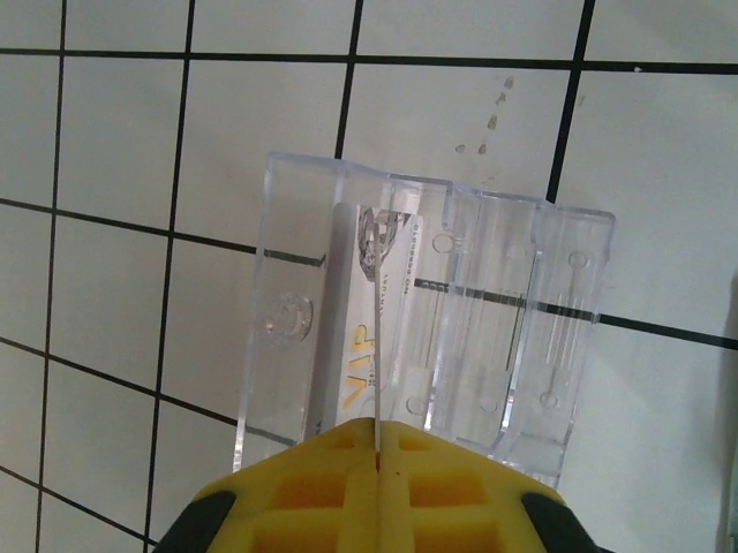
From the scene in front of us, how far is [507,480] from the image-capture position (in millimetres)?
67

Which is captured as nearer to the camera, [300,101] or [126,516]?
[300,101]

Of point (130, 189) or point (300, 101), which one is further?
point (130, 189)

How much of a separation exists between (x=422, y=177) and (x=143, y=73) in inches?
7.07

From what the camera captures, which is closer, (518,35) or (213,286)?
(518,35)

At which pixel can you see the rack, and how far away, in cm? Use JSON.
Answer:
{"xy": [496, 311], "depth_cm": 20.2}

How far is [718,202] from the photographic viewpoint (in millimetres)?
170

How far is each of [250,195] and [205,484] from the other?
17.3cm

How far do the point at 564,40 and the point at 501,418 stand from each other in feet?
0.533

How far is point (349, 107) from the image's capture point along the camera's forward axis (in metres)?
0.219

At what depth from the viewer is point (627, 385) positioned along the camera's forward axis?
0.610 feet

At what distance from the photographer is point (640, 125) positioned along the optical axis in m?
0.177

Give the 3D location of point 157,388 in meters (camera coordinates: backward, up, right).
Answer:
(-0.278, -0.067, -0.128)

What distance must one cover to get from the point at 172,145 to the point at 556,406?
24.1 cm

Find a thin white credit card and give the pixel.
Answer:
[377,334]

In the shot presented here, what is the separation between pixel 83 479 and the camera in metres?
0.309

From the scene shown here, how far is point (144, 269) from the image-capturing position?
0.273 metres

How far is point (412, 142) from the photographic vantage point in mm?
209

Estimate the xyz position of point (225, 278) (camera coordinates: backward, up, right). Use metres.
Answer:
(-0.253, 0.000, -0.078)
